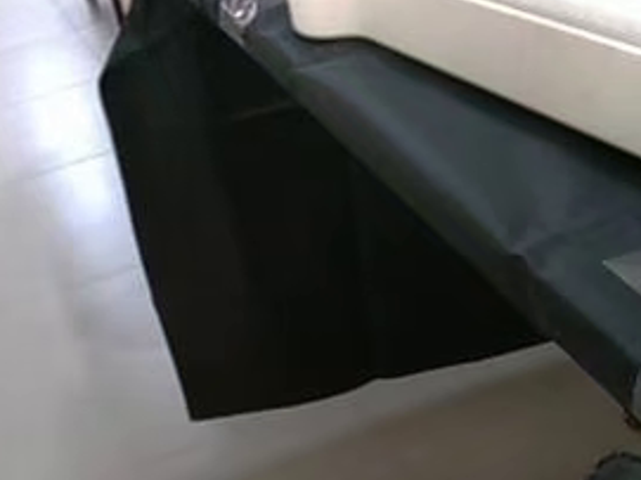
Q: How far is point (325, 334) from me, looking through this camera in centimeters?
A: 95.2cm
Q: How far is point (325, 310) from me, looking through this camera in centimeters?
A: 93.2cm
Q: How far is point (341, 332) from me, looking through this camera in centimeters?
A: 95.7cm
